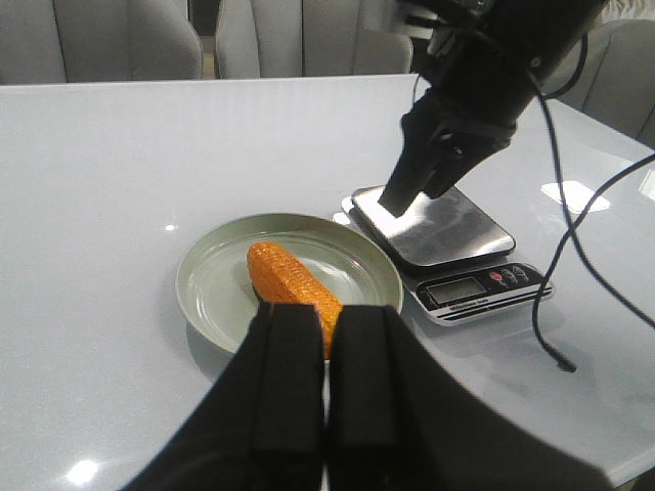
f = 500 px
What depth does the camera see pixel <572, 323> at? Answer in centimetres.
The camera is 47.9cm from pixel <572, 323>.
Pixel <204, 68> is how far from the camera? Answer in centimetres.
Maybe 105.7cm.
So how far away from us is pixel <363, 112> in this picture? Answer in centimetres.
Somewhere near 85.4cm.
Determine the distance from pixel <419, 123> to pixel <572, 323>. Answer in centimetres.
Looks like 28.3cm.
Measure the straight-line distance from pixel <204, 68> to pixel <250, 293>. Answer in centimetres.
My estimate is 74.8cm.
Taking depth into account, what's the distance between pixel <540, 213> and pixel <78, 231>? Answer in centimetres.
About 54.0cm apart.
